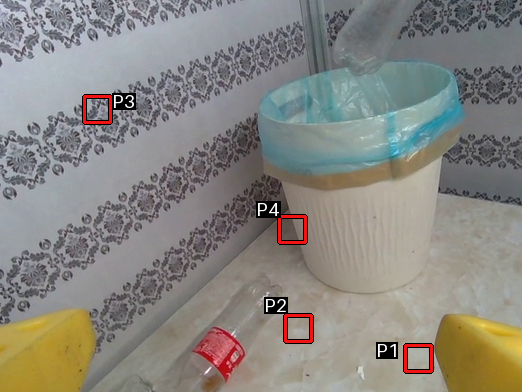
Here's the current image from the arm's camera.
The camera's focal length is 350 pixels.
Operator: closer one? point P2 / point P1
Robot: Point P1
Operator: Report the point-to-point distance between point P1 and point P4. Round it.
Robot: ~36 centimeters
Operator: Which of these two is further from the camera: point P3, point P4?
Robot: Point P4
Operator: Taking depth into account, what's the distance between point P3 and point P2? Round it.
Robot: ~43 centimeters
